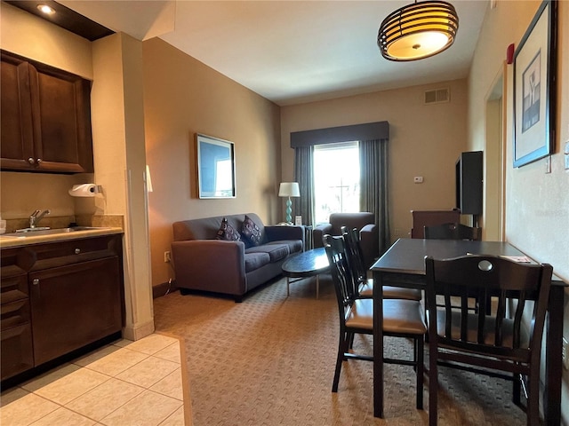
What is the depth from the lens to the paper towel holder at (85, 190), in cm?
244.7
